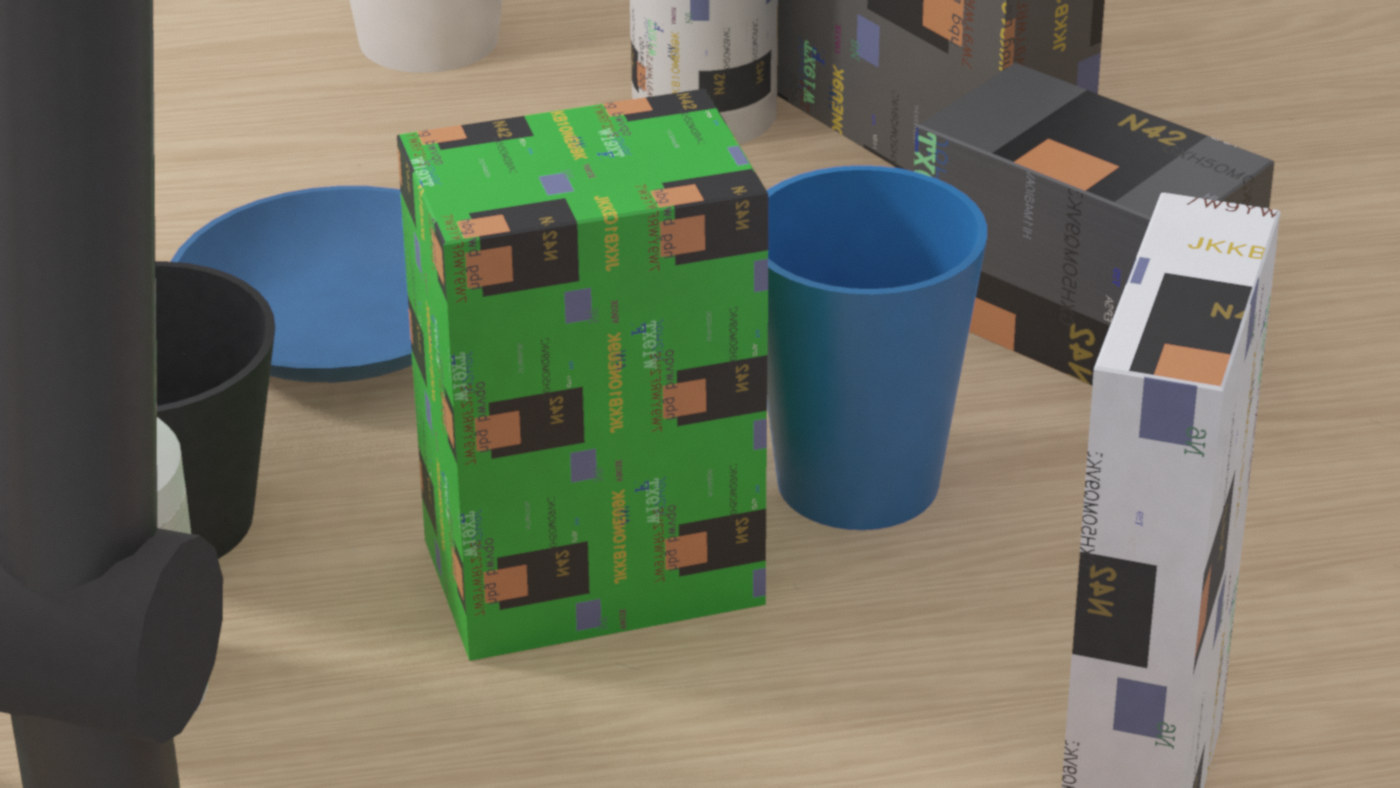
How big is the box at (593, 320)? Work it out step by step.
Physical span ≈ 17.2 cm
Edge pixels: (578, 107), (615, 633)
Span in pixels = √((615 − 578)² + (633 − 107)²) = 527 px
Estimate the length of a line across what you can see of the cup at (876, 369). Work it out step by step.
Physical span ≈ 12.3 cm
Edge pixels: (876, 166), (876, 529)
Span in pixels = 529 − 166 = 363 px
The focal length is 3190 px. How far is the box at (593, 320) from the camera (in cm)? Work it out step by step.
Distance = focal length × physical span ÷ span in pixels = 3190 × 17.2 ÷ 527 = 104.1 cm
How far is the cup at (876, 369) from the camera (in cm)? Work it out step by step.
Distance = focal length × physical span ÷ span in pixels = 3190 × 12.3 ÷ 363 = 108.1 cm
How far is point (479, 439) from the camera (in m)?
0.977
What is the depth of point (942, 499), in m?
1.096
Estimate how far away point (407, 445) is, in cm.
112.4
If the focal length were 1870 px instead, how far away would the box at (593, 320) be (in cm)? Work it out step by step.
Distance = focal length × physical span ÷ span in pixels = 1870 × 17.2 ÷ 527 = 61.0 cm
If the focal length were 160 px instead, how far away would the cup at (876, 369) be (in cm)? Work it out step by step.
Distance = focal length × physical span ÷ span in pixels = 160 × 12.3 ÷ 363 = 5.4 cm
